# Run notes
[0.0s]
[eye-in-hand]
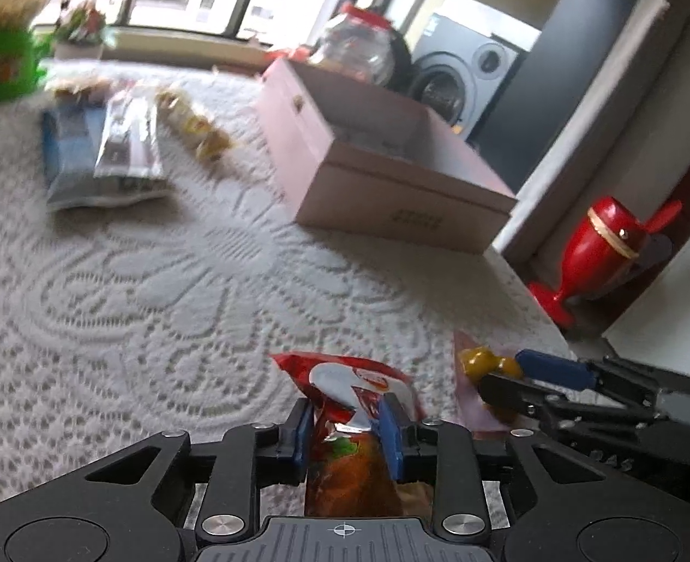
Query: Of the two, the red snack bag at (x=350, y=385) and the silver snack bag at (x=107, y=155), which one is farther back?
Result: silver snack bag
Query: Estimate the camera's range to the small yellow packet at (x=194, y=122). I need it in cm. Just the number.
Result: 29.3
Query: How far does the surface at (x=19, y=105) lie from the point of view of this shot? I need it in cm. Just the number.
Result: 24.7
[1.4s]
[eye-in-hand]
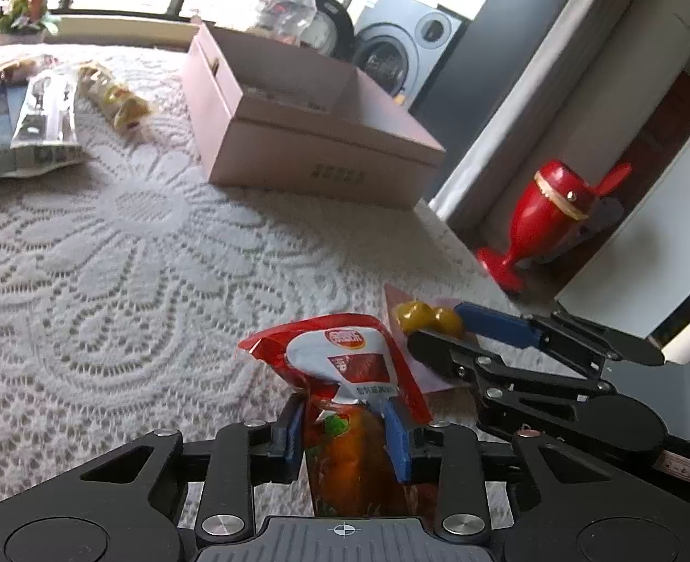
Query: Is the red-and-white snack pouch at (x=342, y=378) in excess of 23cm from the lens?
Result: No
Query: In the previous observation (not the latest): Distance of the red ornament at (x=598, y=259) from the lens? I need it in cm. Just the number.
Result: 125.8
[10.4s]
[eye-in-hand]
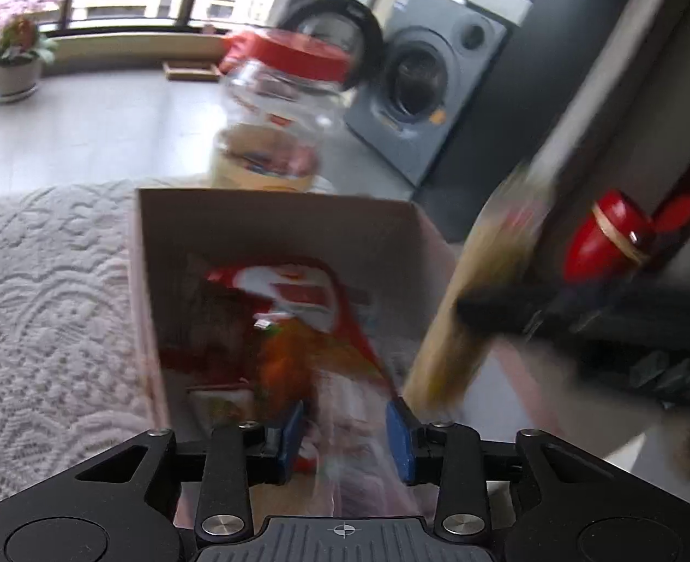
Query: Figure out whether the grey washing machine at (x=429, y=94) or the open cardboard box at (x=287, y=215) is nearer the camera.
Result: open cardboard box
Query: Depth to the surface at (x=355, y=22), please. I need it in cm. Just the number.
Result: 149.8
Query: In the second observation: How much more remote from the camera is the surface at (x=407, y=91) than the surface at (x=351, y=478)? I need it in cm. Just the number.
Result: 155.3
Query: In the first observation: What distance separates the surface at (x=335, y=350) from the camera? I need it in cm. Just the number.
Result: 21.6
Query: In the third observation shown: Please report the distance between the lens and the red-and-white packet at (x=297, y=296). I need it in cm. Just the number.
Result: 22.3
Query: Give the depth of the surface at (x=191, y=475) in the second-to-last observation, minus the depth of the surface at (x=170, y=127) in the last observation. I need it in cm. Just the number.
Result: -134.3
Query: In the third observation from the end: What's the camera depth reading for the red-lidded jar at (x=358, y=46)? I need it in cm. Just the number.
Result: 41.6
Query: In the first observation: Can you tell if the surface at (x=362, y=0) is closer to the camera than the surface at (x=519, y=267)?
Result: No
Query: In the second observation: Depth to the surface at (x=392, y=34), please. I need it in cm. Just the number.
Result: 165.3
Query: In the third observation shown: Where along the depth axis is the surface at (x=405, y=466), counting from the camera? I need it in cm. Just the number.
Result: 9.9
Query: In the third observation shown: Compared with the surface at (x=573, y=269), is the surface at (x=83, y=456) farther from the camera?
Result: No
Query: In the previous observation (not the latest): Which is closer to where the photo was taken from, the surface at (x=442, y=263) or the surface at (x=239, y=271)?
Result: surface at (x=239, y=271)
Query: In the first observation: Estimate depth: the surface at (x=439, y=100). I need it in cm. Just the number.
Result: 180.6
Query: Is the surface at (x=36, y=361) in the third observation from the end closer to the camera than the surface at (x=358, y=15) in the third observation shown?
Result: Yes
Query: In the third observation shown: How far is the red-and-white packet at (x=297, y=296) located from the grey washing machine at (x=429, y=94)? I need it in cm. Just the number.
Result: 159.0
